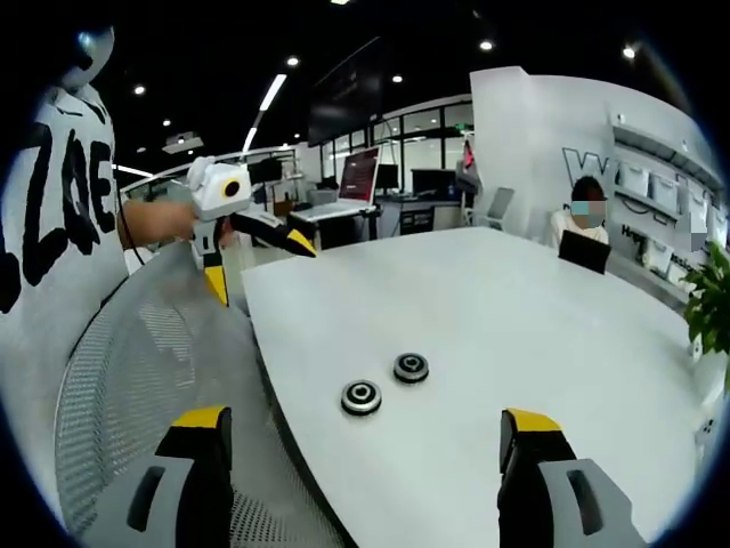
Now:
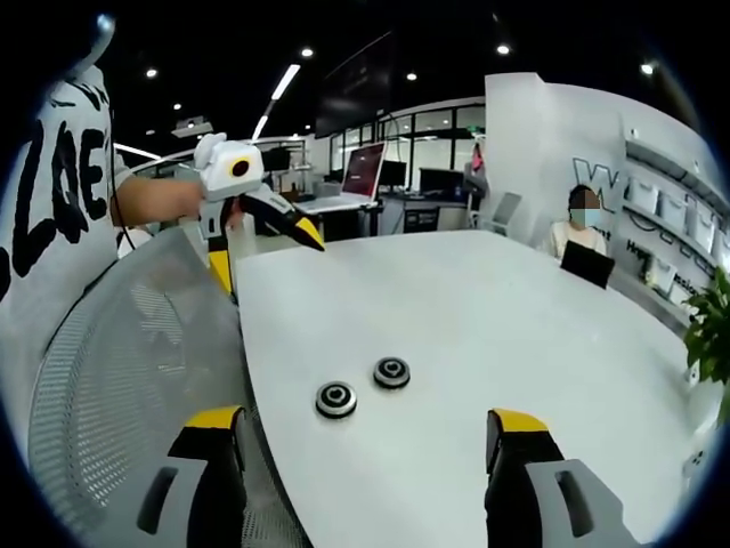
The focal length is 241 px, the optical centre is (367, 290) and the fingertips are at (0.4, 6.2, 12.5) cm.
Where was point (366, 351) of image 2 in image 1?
[379, 349]
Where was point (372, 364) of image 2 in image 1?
[391, 361]
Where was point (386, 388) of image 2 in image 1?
[406, 383]
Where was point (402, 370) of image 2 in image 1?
[420, 364]
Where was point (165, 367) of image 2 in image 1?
[178, 381]
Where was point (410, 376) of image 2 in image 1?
[428, 370]
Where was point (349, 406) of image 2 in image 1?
[374, 403]
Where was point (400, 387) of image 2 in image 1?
[420, 381]
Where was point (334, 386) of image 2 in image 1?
[359, 384]
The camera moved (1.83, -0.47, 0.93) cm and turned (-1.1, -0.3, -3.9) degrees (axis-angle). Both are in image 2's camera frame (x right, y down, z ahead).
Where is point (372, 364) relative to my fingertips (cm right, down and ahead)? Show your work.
In image 1: (391, 361)
Lens distortion: too large to triangulate
Depth ≈ 29.9 cm
Right of the camera ≈ 0.7 cm
Down from the camera ≈ 9.5 cm
Offset = (right, down, depth) - fingertips = (0.7, 9.5, 29.9) - (0.4, 6.2, 12.5) = (0.3, 3.3, 17.4) cm
Between the fingers? no
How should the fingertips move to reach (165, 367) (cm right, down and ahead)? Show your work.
In image 1: (178, 381)
Lens distortion: too large to triangulate
Depth ≈ 20.7 cm
Right of the camera ≈ -24.6 cm
Down from the camera ≈ 9.4 cm
Offset = (right, down, depth) - fingertips = (-24.6, 9.4, 20.7) - (0.4, 6.2, 12.5) = (-25.0, 3.2, 8.2) cm
Between the fingers? no
